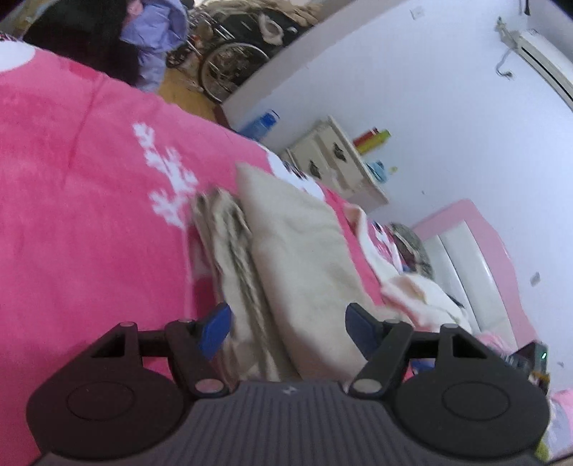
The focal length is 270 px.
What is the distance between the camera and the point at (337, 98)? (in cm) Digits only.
145.2

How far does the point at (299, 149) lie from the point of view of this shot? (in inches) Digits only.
66.4

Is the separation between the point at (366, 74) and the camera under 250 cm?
Yes

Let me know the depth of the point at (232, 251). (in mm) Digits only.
214

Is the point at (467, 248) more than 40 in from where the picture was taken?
Yes

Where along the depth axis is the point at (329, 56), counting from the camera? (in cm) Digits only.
118.6

